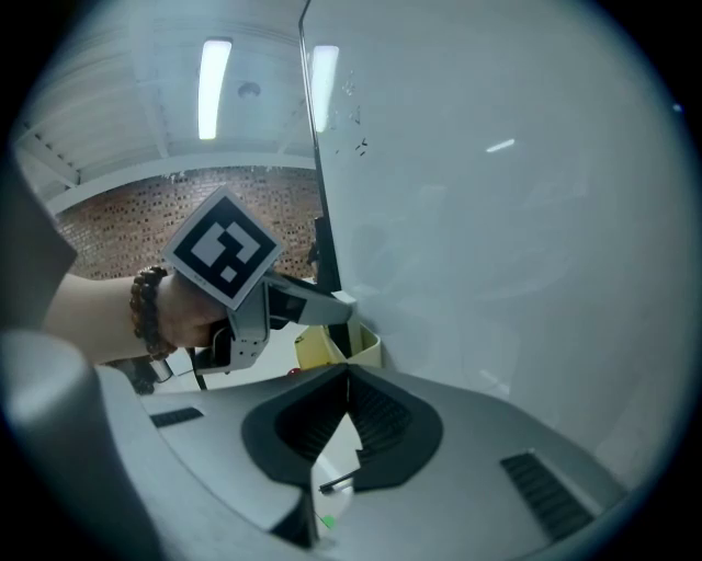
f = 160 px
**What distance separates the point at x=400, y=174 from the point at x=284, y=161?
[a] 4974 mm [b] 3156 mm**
b

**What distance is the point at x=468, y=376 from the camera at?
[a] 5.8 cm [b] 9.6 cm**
b

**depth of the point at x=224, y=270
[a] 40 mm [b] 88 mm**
b

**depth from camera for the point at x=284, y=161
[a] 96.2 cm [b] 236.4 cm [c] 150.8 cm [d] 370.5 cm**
b

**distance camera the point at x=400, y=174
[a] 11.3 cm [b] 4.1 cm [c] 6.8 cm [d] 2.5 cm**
a

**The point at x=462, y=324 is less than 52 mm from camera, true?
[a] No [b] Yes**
a

